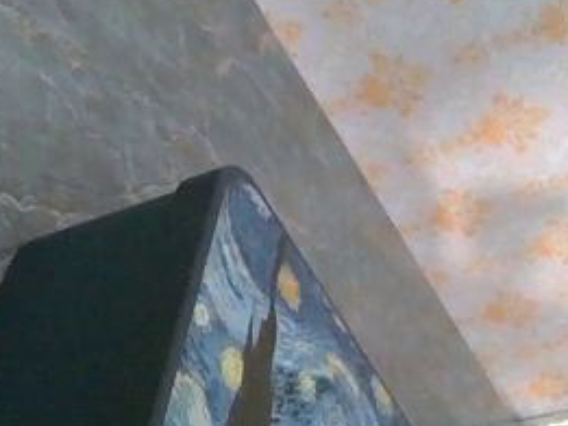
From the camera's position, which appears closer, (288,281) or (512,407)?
(288,281)

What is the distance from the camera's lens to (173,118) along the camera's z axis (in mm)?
373

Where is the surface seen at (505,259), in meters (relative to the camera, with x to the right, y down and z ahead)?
(0.186, 0.040, 0.737)

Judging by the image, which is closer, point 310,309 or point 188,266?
point 188,266

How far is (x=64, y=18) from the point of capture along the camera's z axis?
31.6 cm

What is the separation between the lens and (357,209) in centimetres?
57.5

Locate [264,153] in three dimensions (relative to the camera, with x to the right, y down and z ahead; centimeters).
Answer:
(-1.1, -3.1, 45.7)

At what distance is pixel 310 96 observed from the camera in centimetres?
55.4

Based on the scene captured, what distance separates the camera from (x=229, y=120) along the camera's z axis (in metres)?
0.427

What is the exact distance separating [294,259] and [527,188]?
46.3 cm

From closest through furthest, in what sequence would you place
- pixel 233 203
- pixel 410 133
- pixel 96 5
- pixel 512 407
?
pixel 233 203, pixel 96 5, pixel 410 133, pixel 512 407

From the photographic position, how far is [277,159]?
472 mm

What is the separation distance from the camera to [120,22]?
0.354 metres

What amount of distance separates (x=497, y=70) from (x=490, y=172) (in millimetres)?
96

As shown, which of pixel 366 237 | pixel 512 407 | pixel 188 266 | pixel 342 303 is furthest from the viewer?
pixel 512 407

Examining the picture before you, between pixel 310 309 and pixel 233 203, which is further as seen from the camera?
pixel 310 309

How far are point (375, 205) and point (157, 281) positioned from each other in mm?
424

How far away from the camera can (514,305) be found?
0.783 m

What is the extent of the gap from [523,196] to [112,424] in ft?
1.838

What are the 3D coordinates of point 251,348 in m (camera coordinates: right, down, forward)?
(-0.008, 0.034, 0.212)

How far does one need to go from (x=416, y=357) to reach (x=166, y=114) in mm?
316

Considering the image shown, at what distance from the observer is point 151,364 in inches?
7.13

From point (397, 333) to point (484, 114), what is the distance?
17.0cm
